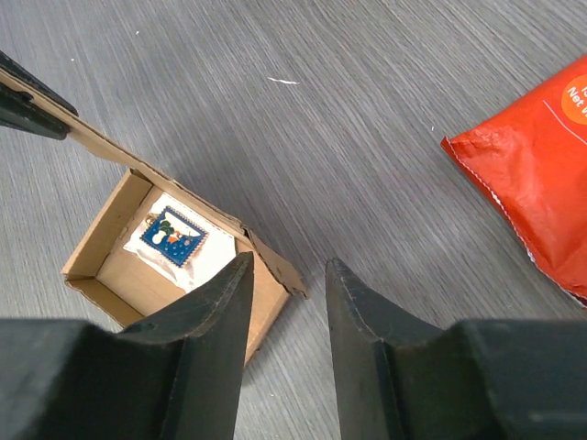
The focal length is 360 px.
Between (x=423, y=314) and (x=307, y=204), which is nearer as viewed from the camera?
(x=423, y=314)

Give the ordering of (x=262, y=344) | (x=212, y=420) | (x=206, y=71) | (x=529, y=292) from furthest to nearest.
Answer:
1. (x=206, y=71)
2. (x=262, y=344)
3. (x=529, y=292)
4. (x=212, y=420)

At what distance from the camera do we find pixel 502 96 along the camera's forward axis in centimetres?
21.7

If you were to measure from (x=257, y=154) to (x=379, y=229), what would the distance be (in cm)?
10.1

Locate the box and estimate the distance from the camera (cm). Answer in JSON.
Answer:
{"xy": [101, 266], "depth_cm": 25.0}

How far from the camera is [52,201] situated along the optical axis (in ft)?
0.990

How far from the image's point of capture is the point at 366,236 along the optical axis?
0.221 m

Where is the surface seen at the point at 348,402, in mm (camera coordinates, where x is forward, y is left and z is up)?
(81, -12, -42)

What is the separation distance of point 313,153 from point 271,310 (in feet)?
0.349

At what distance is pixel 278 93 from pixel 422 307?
0.577ft

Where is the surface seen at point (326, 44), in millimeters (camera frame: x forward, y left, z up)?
(261, -23, 128)

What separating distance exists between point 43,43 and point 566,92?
44.1cm

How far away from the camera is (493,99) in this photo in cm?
21.8

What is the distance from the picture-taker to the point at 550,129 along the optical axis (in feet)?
0.610

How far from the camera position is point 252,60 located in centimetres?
27.6

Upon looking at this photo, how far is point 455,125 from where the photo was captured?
0.221 meters

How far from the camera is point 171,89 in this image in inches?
11.55

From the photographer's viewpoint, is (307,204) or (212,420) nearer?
(212,420)
